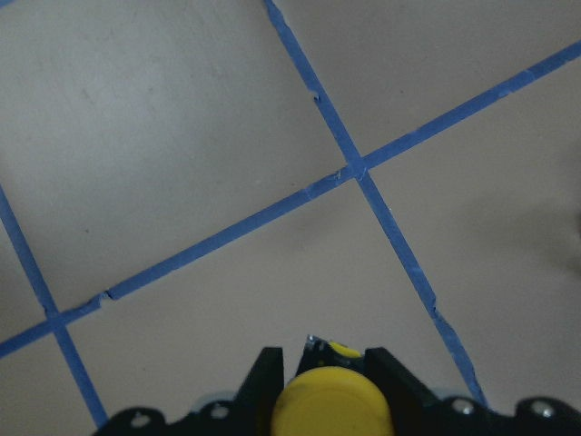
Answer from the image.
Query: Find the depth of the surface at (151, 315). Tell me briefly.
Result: About 29.8 centimetres.
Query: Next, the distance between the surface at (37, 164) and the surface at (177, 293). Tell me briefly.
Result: They're about 14.1 centimetres apart.
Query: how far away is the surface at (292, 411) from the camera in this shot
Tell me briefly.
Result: About 12.1 centimetres from the camera.
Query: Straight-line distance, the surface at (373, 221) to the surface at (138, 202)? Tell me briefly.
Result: Around 16.8 centimetres.
